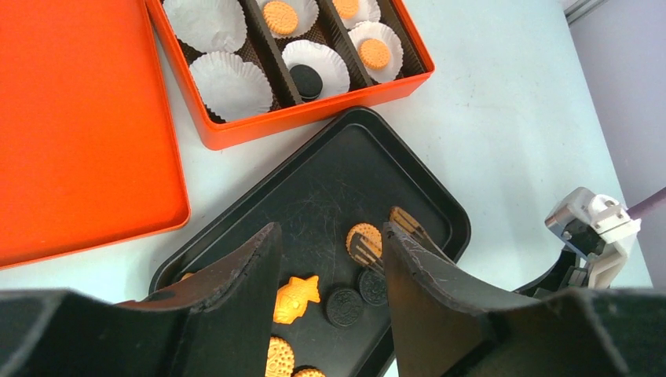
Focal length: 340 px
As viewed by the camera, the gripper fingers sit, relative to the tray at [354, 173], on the left.
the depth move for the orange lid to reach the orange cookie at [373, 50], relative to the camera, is farther
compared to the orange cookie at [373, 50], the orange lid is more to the left in this shot.
